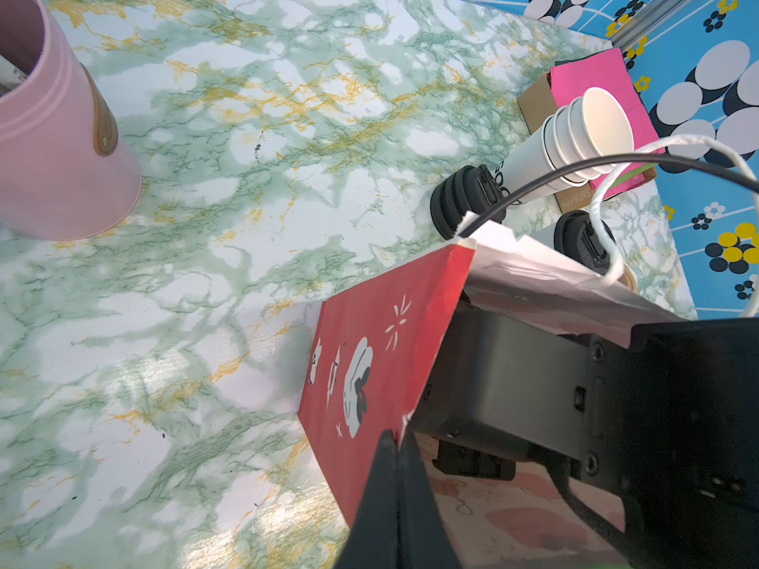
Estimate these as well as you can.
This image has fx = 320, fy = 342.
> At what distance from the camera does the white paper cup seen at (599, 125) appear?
341 mm
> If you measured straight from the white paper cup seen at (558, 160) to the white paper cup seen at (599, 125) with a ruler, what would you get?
48 mm
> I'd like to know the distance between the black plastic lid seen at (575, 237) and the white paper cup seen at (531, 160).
109 mm
